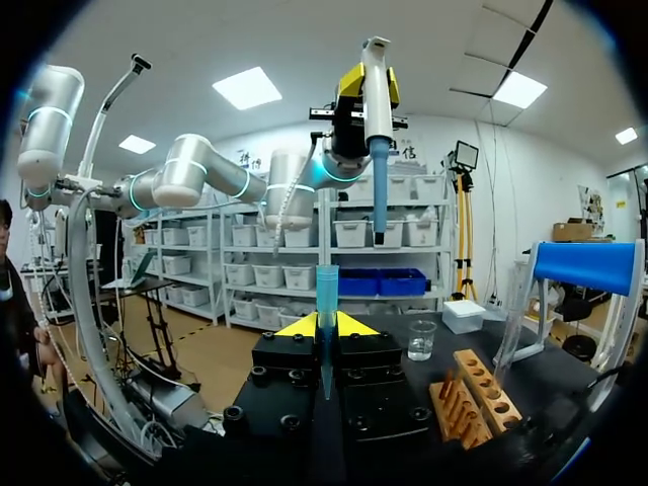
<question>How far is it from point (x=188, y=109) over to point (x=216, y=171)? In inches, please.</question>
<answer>Approximately 98.1 in.</answer>
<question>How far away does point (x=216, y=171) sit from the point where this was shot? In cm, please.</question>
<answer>I'd say 51.4 cm.</answer>
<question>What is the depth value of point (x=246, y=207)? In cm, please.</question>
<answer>Roughly 214.5 cm.</answer>
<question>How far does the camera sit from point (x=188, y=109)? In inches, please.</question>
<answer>The depth is 75.9 in.</answer>
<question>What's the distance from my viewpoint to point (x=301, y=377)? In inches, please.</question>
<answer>The depth is 2.7 in.</answer>
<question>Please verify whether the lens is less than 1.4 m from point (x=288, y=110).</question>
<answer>no</answer>
